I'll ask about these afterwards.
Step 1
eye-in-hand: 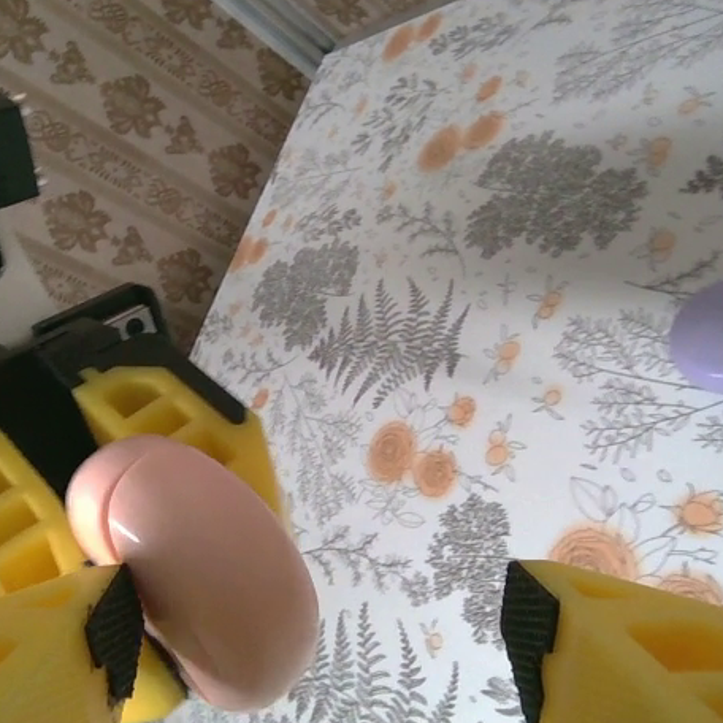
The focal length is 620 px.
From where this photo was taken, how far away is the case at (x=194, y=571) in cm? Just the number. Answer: 8.5
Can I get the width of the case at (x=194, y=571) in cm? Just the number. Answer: 2.4
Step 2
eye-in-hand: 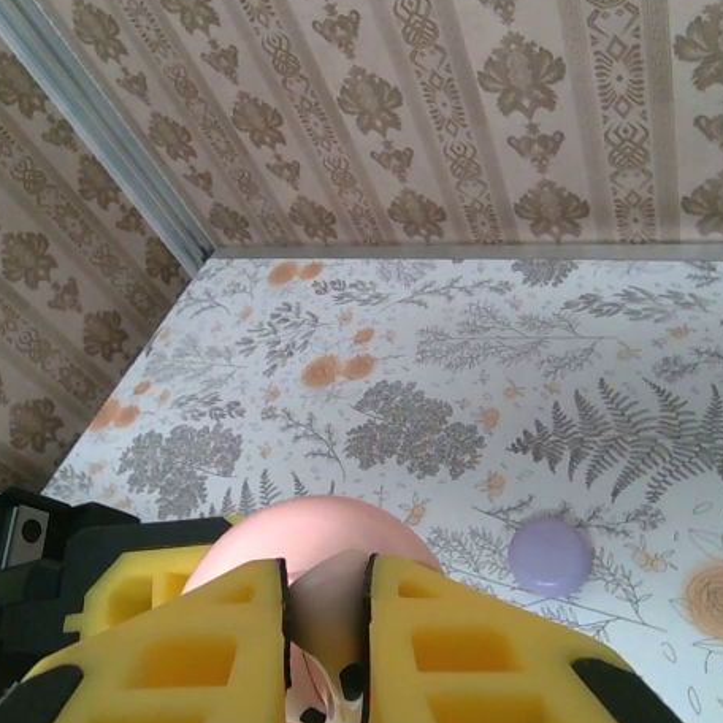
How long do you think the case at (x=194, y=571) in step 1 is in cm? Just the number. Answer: 4.5
